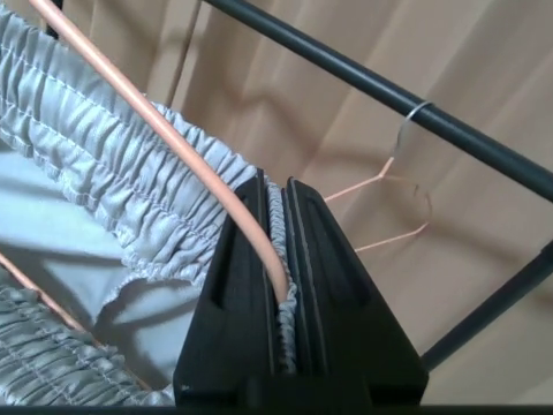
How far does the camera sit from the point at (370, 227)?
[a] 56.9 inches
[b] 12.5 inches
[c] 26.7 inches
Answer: [c] 26.7 inches
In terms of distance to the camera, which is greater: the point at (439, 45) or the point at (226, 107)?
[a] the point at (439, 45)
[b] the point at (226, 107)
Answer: [b] the point at (226, 107)
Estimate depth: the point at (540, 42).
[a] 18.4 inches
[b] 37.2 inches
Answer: [a] 18.4 inches
